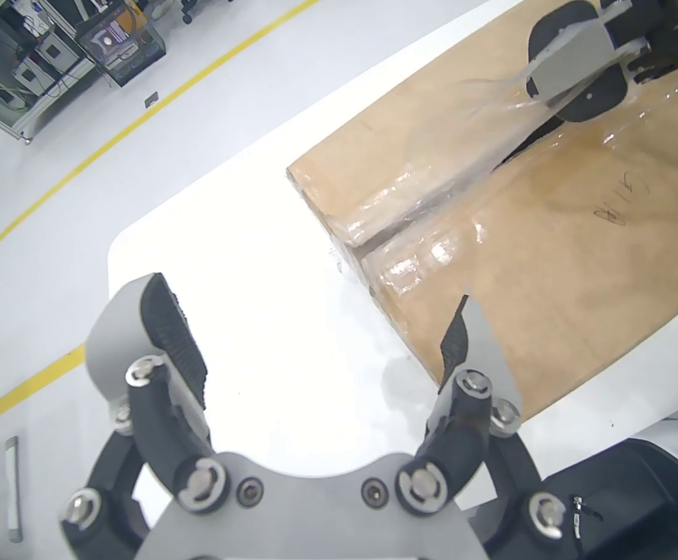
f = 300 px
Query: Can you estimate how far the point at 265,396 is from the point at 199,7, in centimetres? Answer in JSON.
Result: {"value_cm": 317.0}
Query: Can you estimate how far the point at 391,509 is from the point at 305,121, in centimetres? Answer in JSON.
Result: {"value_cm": 54.4}
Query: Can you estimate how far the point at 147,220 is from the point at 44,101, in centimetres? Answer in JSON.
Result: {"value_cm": 312.0}
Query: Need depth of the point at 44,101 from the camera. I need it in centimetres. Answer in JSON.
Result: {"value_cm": 218.8}
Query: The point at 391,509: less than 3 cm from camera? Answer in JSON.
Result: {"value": false}
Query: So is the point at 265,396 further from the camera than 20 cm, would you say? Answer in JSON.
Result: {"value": true}
